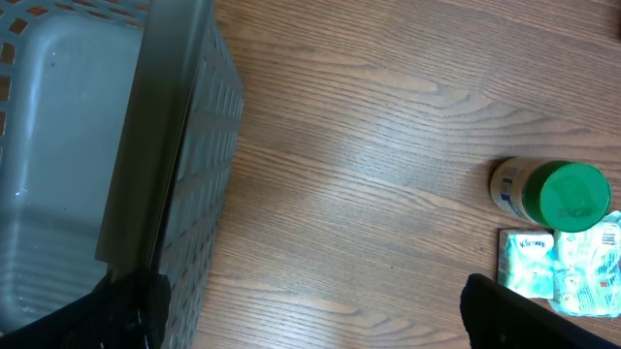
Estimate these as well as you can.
The bottle is the target. Which way does the grey plastic basket at (95, 87) have to move in the image to reach it, right or left?
A: right
B: left
A
relative to the bottle, is the grey plastic basket at (95, 87) down or up in the photo
A: down
B: up
B
Determine whether a 0.43 m forward translation of the gripper moves the fingertips beyond the point level with the bottle.
A: No
B: Yes
B
